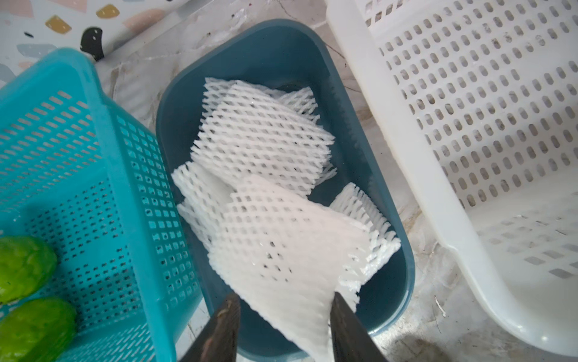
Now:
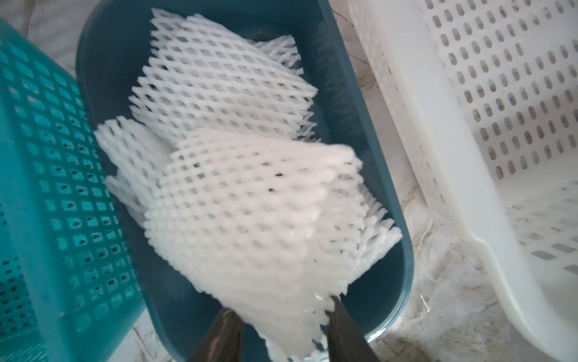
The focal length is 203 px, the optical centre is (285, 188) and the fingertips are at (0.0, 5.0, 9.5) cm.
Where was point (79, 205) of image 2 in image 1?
[157, 224]
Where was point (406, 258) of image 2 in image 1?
[408, 263]
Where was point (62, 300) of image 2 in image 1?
[159, 288]
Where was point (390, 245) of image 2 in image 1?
[391, 252]
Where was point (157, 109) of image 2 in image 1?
[213, 156]
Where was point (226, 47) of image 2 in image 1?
[264, 108]
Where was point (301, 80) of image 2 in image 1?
[323, 130]
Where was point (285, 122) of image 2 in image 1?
[313, 164]
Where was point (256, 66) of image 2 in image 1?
[289, 122]
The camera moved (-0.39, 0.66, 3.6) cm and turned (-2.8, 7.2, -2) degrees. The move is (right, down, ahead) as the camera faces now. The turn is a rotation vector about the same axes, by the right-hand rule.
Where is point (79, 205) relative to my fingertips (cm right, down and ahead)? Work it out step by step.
In image 1: (157, 224)
Lens distortion: small
Without the rotation = (157, 224) rotated by (2.8, -7.2, 2) degrees = (118, 211)
Disparity in x = 118 - 79 = 39 px
Pixels from centre = 118 - 285 = -167 px
Depth = (focal length · move right - pixels from centre · move ahead) / disparity = (203 · (-0.39) - (-167) · 3.6) / 39 = (-79.17 - (-601.2)) / 39 = 522.03 / 39 = 13.4 cm
Right of the camera = (x - centre x) · depth / focal length = (79 - 285) · 13.4 / 203 = -13.6 cm
Down from the camera = (y - centre y) · depth / focal length = (205 - 188) · 13.4 / 203 = 1.1 cm
Offset = (right, down, depth) - fingertips = (-13.6, 1.1, 13.4) - (0.0, 5.0, 9.5) = (-13.6, -3.9, 3.9) cm
Would the fingertips close on that exact spot? no
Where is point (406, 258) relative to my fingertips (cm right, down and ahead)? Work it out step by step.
In image 1: (408, 263)
Lens distortion: small
Without the rotation = (408, 263) rotated by (2.8, -7.2, 2) degrees = (372, 251)
Disparity in x = 372 - 406 = -34 px
Pixels from centre = 372 - 285 = 87 px
Depth = (focal length · move right - pixels from centre · move ahead) / disparity = (203 · (-0.39) - 87 · 3.6) / (-34) = (-79.17 - 313.2) / (-34) = -392.37 / (-34) = 11.5 cm
Right of the camera ≈ 6.9 cm
Down from the camera ≈ 3.7 cm
Offset = (right, down, depth) - fingertips = (6.9, 3.7, 11.5) - (0.0, 5.0, 9.5) = (6.9, -1.3, 2.0) cm
Would the fingertips close on that exact spot? no
